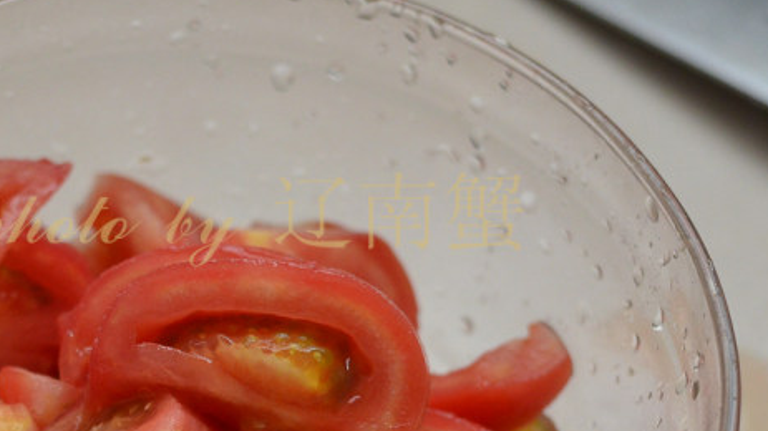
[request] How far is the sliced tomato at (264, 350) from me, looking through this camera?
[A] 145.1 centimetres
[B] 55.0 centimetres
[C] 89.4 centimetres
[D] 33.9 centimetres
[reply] D
